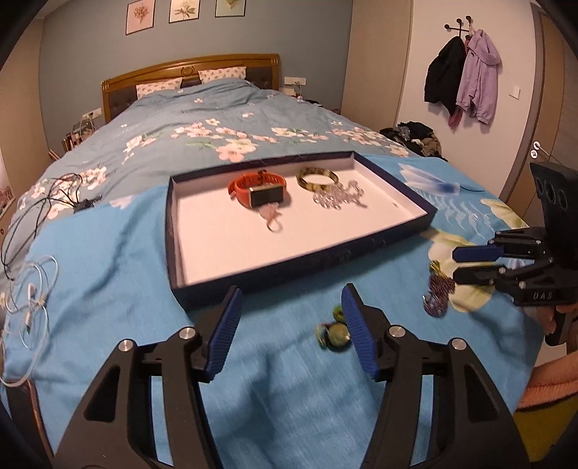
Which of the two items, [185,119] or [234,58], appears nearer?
[185,119]

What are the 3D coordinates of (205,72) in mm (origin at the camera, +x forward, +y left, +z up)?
(1496, 768, 1436)

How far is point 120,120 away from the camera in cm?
101.8

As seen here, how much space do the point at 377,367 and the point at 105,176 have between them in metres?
0.817

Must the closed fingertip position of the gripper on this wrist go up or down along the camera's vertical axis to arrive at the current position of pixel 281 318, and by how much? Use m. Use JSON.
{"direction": "down", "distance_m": 0.029}

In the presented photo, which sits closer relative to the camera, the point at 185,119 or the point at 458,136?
the point at 185,119

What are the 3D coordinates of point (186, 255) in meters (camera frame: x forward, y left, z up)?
(0.196, 0.101, -0.022)

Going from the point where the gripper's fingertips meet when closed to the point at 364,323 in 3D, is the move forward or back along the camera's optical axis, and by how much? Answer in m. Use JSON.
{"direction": "back", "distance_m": 0.048}

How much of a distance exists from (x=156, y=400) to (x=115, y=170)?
686 millimetres

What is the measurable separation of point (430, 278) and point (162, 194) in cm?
34.6

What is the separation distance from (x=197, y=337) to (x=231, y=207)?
0.661 feet

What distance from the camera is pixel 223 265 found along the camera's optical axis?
0.192 metres

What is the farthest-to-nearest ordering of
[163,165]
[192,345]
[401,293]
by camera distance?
[163,165]
[401,293]
[192,345]

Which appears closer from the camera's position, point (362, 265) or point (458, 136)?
point (362, 265)

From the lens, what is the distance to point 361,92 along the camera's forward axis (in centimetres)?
200.2

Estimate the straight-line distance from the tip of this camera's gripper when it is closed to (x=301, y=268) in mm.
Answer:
48

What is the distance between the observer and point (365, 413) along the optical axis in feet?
0.338

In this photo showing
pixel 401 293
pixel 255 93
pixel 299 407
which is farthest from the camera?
pixel 255 93

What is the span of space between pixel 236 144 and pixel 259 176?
325 millimetres

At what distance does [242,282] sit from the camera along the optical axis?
15.7 centimetres

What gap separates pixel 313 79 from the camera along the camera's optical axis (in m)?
2.063

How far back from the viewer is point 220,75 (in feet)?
4.960

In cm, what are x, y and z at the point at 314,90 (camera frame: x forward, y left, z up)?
(216.9, -26.5, 162.9)

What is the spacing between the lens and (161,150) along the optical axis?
487 millimetres

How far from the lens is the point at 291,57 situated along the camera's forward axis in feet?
5.937

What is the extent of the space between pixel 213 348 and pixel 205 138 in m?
0.610

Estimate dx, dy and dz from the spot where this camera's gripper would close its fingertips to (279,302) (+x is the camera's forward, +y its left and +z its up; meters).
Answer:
(0.039, 0.009, -0.020)
